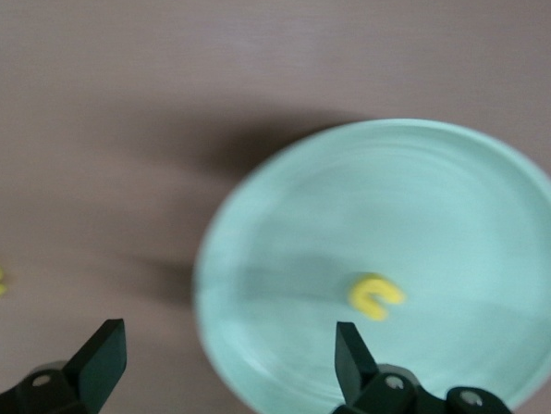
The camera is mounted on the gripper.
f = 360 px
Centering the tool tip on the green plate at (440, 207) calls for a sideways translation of 110 mm right.
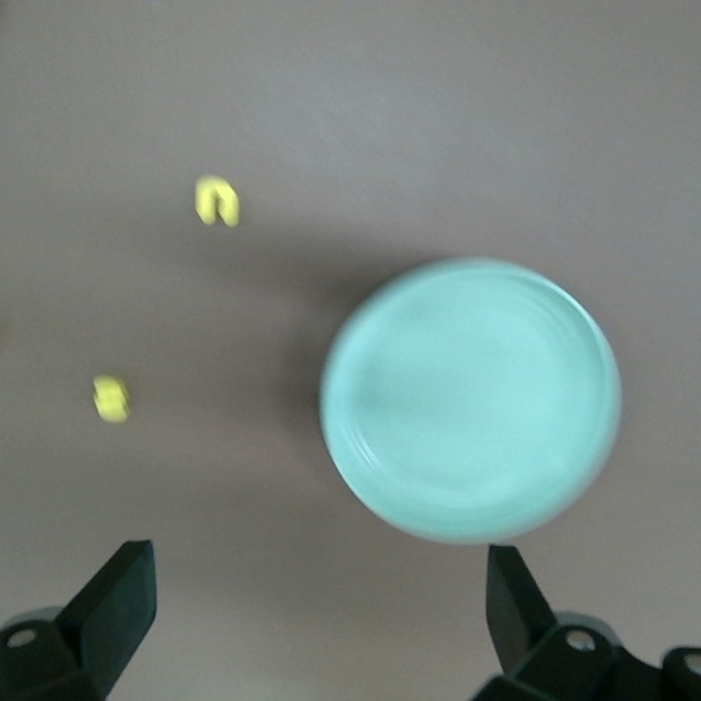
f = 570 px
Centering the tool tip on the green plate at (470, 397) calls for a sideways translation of 88 mm right.
